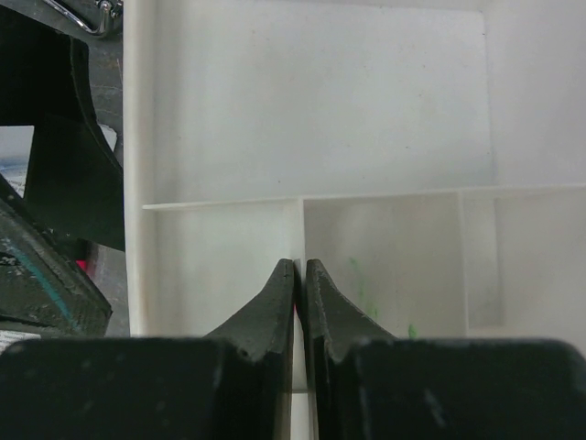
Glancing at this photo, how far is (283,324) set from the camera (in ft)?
0.283

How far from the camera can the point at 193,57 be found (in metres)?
0.175

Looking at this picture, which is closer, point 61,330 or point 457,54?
point 61,330

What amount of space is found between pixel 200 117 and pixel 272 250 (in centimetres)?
6.7

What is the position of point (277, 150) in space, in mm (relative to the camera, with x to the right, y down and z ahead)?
(-7, -31, 180)

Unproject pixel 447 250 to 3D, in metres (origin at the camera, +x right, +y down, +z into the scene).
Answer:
(0.072, 0.014, 0.181)

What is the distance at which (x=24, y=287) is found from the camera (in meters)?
0.129

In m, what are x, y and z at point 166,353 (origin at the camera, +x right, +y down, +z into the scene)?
(-0.011, 0.011, 0.034)

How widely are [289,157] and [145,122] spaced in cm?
6.2

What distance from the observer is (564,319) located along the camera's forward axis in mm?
164

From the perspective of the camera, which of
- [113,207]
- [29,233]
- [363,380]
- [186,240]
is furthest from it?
[113,207]

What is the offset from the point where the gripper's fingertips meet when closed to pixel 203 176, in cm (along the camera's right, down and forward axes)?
(-4.2, -3.6, 2.6)

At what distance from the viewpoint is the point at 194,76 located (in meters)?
0.176

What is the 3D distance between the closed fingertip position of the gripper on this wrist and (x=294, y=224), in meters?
0.027

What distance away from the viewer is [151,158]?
16.5 cm

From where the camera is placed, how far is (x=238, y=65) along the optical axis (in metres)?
0.178

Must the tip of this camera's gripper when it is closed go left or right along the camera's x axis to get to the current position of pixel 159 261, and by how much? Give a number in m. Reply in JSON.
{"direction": "left", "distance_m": 0.059}

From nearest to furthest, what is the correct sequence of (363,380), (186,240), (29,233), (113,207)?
1. (363,380)
2. (29,233)
3. (186,240)
4. (113,207)

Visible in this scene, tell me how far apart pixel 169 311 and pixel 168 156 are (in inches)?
2.60

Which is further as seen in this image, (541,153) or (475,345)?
(541,153)

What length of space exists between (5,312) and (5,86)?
0.107m

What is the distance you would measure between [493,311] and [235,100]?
0.159 metres

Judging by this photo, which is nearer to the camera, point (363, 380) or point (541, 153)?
point (363, 380)

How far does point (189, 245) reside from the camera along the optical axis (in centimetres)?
17.0

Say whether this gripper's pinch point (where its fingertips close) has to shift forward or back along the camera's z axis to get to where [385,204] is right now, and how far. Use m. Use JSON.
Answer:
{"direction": "forward", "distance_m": 0.031}

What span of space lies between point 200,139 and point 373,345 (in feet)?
0.514

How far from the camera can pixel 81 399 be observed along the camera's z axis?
3.2 centimetres
